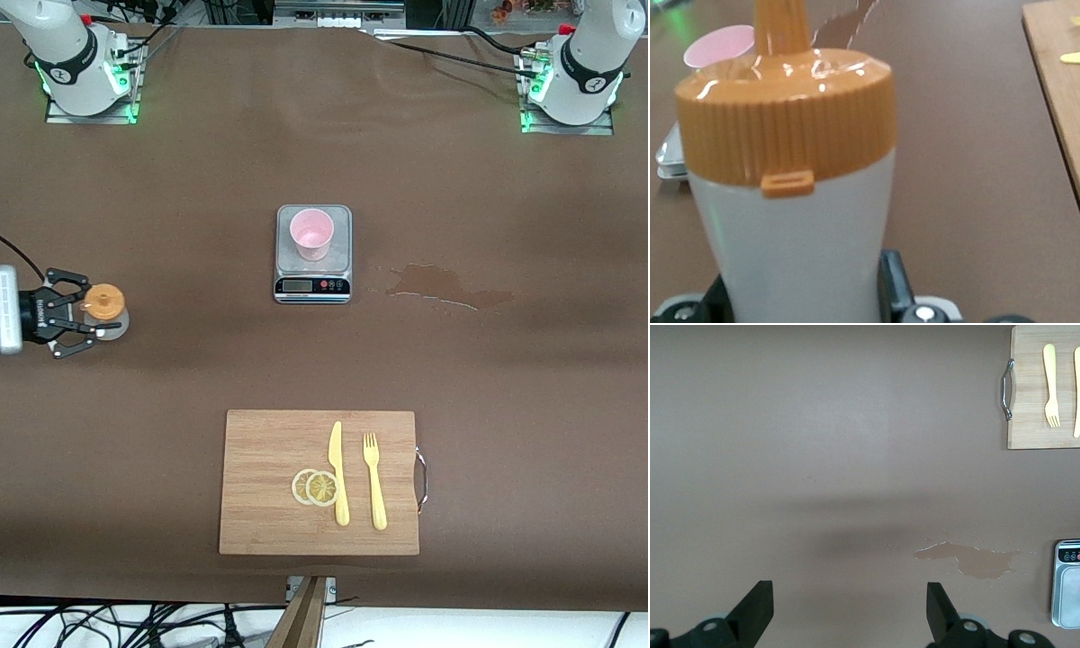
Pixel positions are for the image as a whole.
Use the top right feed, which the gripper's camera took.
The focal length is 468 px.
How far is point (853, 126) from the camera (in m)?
0.09
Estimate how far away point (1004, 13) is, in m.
0.61
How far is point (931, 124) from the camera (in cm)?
47.3
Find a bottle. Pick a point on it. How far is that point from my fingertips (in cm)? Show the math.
Where the fingertips would meet: at (819, 275), depth ~ 16.4 cm
Bottle: at (793, 212), depth ~ 9.2 cm
Ahead = object depth - fingertip depth = 9.2 - 16.4 = -7.2 cm
Right of the fingertips ~ 0.0 cm
Down from the fingertips ~ -3.9 cm
Distance = sqrt(ahead**2 + right**2 + down**2) = sqrt((-7.2)**2 + 0.0**2 + (-3.9)**2) = 8.2 cm
